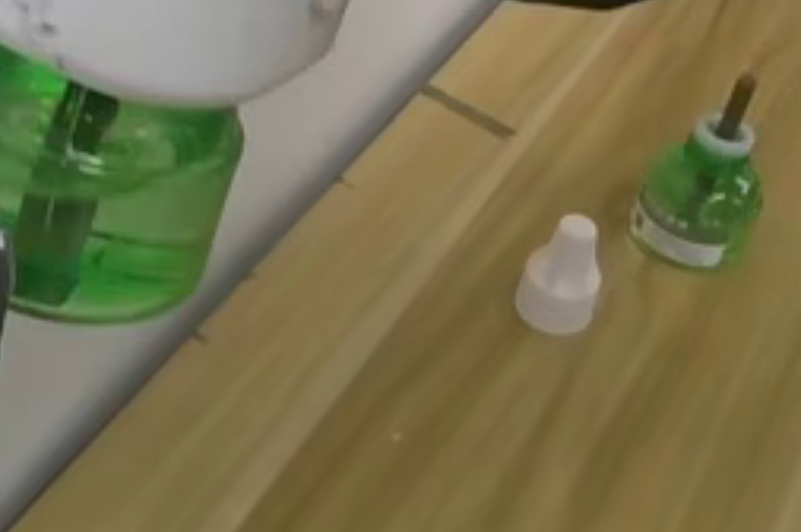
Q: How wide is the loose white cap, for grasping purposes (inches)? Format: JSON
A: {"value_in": 1.0}
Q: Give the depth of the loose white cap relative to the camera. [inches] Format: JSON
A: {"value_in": 16.6}
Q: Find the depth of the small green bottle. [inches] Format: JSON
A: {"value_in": 17.5}
